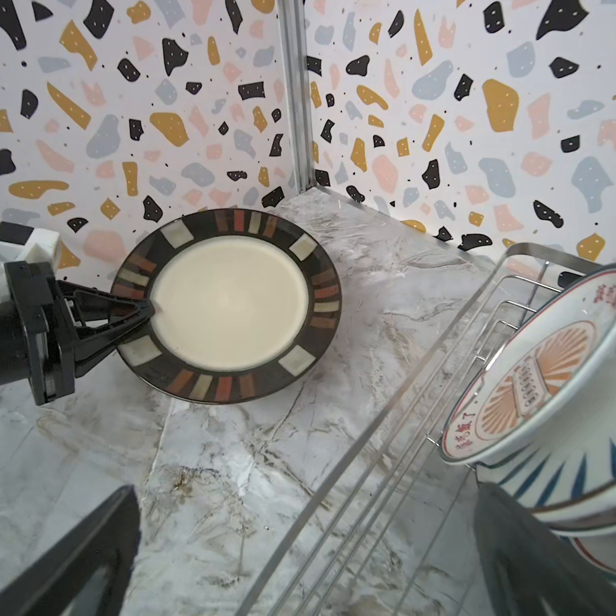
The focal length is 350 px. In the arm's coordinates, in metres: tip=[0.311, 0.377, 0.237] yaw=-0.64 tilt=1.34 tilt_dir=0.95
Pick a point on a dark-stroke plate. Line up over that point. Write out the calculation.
Dark-stroke plate: at (228, 383)
Where the gripper would land: below the image
Error right in the image: about -0.076 m
Error up in the image: about 0.147 m
Image right, in the arm's axes = (cos(yaw), sin(yaw)) = (cos(-0.64), sin(-0.64)) = (0.802, -0.597)
Image up, in the arm's axes = (-sin(yaw), cos(yaw)) = (0.597, 0.802)
Move = error right * image right + error up * image up = -0.076 * (0.802, -0.597) + 0.147 * (0.597, 0.802) = (0.027, 0.163) m
Goal = tip + move = (0.311, 0.377) + (0.027, 0.163) = (0.338, 0.540) m
Length of the move = sqrt(0.027^2 + 0.163^2) = 0.165 m
Lined up before the move (within 0.02 m)? 0.165 >= 0.02, so no
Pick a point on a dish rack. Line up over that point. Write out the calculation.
Dish rack: at (375, 550)
Where the gripper would land: below the image
Error right in the image: about 0.039 m
Error up in the image: about 0.050 m
Image right, in the arm's axes = (cos(yaw), sin(yaw)) = (cos(-0.64), sin(-0.64)) = (0.802, -0.597)
Image up, in the arm's axes = (-sin(yaw), cos(yaw)) = (0.597, 0.802)
Move = error right * image right + error up * image up = 0.039 * (0.802, -0.597) + 0.050 * (0.597, 0.802) = (0.061, 0.017) m
Goal = tip + move = (0.311, 0.377) + (0.061, 0.017) = (0.372, 0.394) m
Length of the move = sqrt(0.061^2 + 0.017^2) = 0.063 m
Lined up before the move (within 0.02 m)? 0.063 >= 0.02, so no
